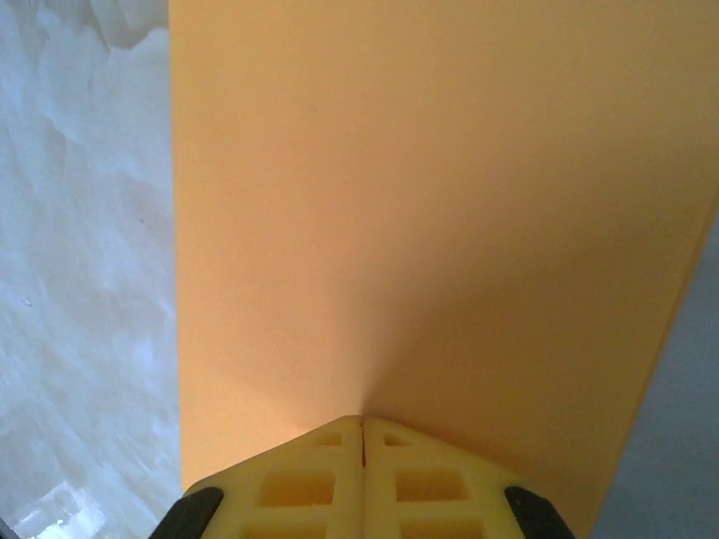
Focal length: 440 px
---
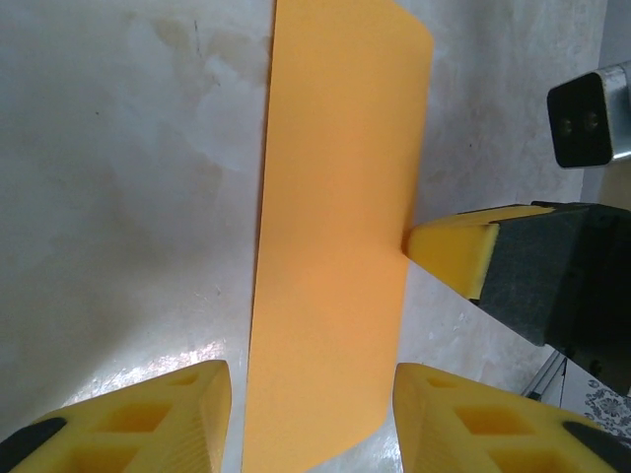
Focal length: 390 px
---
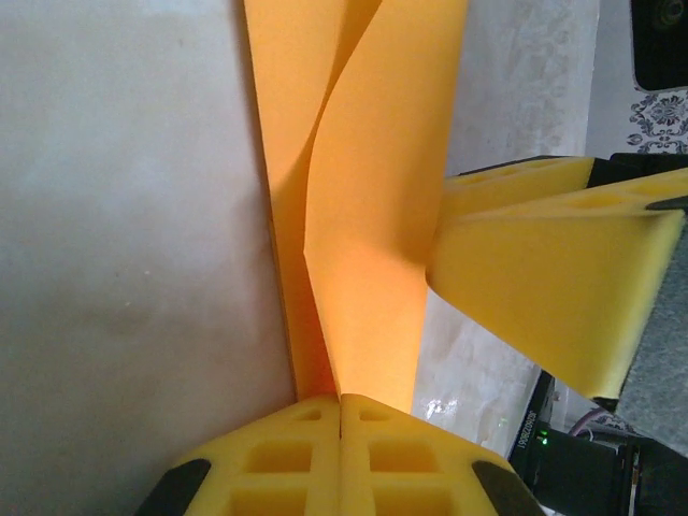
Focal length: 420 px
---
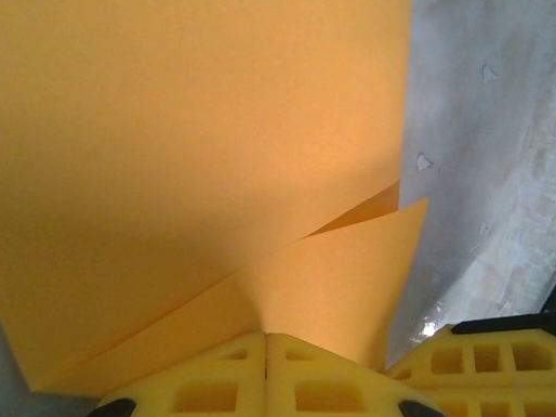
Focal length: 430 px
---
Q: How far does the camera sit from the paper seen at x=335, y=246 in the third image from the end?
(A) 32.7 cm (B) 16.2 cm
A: B
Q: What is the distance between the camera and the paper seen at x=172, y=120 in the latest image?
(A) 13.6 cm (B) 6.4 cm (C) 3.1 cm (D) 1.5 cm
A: B
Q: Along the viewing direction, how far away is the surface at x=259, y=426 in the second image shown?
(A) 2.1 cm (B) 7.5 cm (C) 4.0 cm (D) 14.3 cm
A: D
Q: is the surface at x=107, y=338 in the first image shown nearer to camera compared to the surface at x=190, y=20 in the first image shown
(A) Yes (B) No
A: B
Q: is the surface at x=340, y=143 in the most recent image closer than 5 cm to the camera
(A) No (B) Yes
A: A
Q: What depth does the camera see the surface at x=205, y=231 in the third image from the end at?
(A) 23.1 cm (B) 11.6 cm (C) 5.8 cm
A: B
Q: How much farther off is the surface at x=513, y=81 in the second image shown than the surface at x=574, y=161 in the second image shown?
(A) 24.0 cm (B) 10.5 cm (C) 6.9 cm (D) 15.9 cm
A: B
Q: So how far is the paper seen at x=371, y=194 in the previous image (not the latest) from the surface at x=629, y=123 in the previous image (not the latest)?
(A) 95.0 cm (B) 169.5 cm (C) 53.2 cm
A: C
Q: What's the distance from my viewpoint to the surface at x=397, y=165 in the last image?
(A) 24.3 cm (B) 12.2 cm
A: B
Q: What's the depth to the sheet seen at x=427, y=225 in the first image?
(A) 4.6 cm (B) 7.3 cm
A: B
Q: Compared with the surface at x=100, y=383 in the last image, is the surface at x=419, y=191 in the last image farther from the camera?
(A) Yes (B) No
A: A
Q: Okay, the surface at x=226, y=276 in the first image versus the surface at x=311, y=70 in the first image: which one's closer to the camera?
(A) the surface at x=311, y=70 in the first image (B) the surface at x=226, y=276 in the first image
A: A
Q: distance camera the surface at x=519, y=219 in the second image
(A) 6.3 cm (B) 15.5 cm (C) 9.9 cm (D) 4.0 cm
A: B
